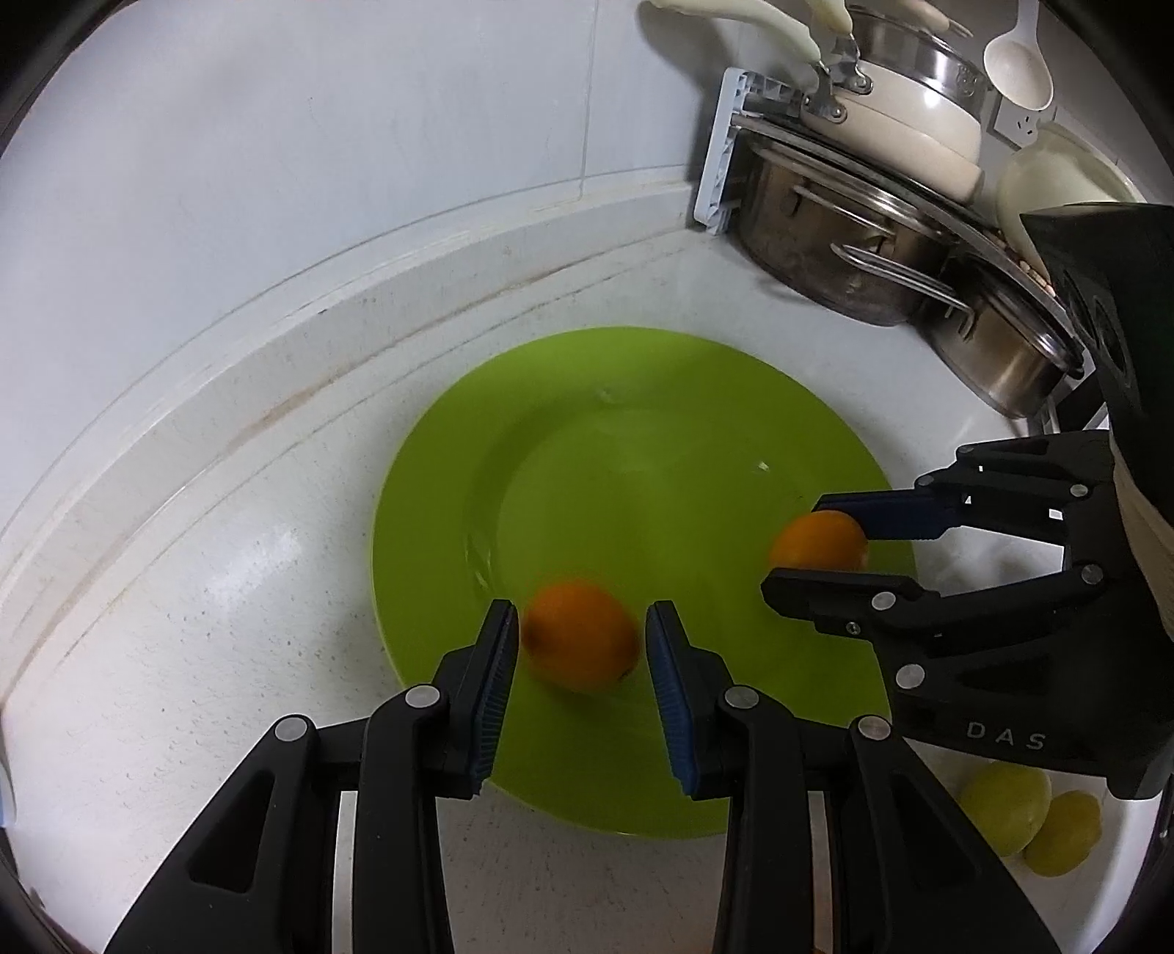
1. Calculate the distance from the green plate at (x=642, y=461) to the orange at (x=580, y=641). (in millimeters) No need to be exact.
96 millimeters
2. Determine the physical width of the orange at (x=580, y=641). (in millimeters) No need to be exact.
35 millimeters
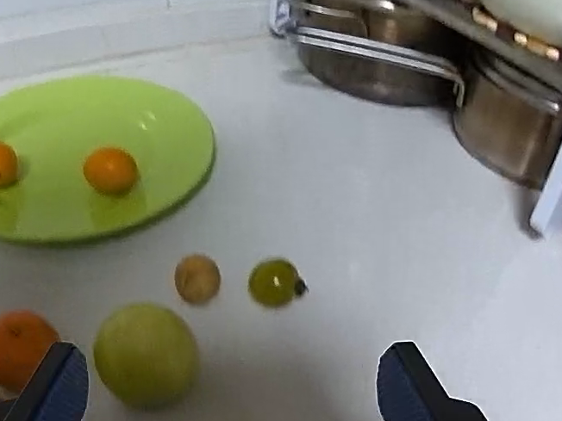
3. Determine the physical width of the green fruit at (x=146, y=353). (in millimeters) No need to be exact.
50 millimeters
